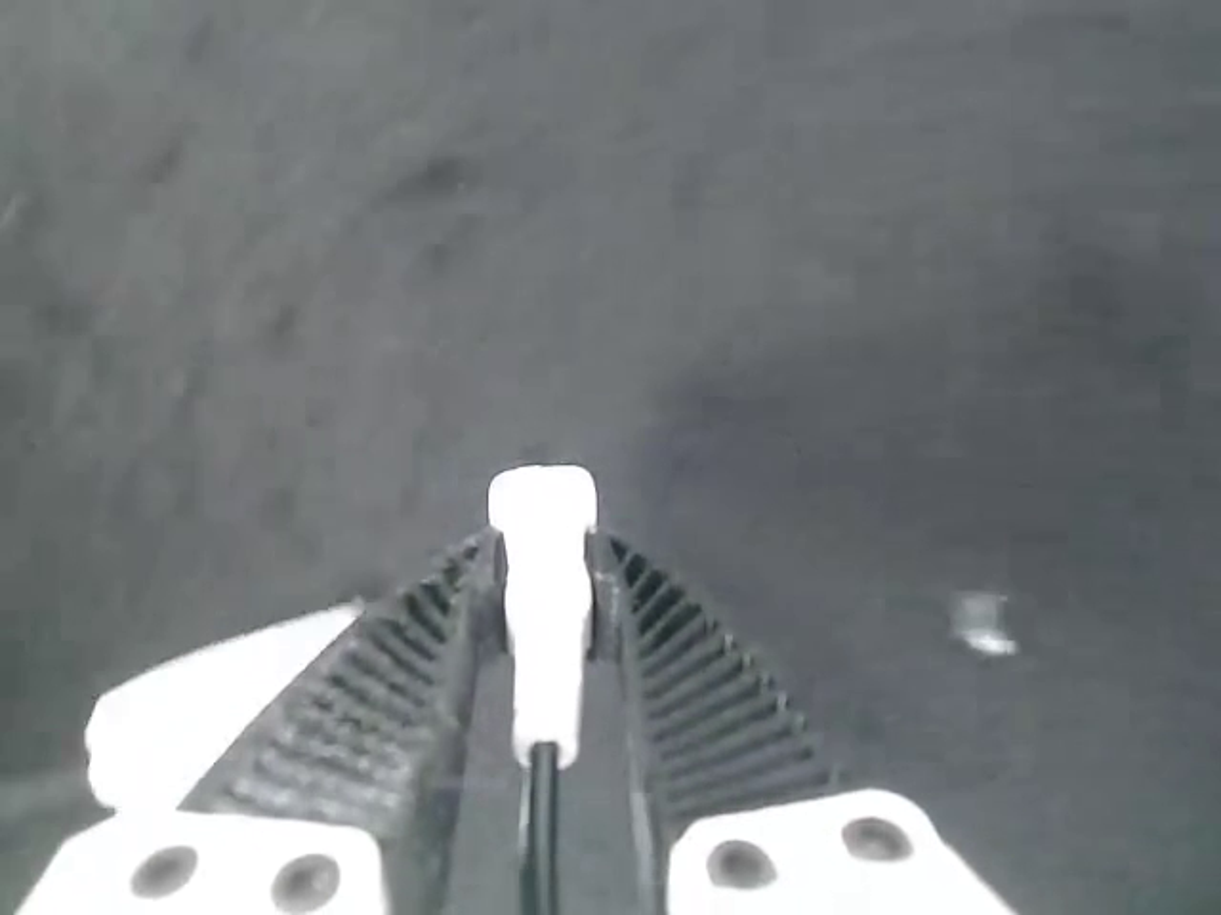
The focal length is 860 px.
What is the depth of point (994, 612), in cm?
15.6
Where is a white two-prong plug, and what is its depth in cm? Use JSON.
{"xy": [544, 572], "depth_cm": 12.4}
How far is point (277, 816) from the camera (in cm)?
7.8
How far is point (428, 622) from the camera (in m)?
0.106
